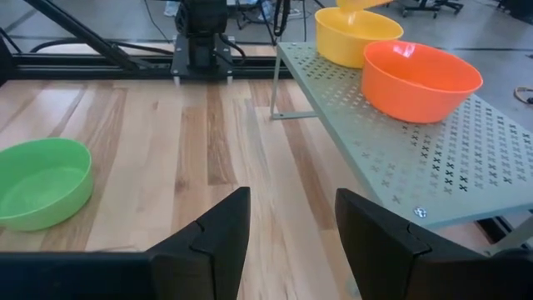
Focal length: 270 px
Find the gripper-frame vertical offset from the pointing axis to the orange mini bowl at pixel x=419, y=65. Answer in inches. 1.6 inches up
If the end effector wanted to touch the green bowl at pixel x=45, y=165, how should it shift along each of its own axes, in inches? 11.9 inches left, 3.2 inches down, 8.8 inches forward
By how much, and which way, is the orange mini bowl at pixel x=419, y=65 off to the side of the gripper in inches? 6.7 inches right
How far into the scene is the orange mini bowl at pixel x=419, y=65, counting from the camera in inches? Approximately 12.6 inches
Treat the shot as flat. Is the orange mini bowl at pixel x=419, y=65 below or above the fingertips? Above
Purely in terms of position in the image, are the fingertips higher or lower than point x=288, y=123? Lower
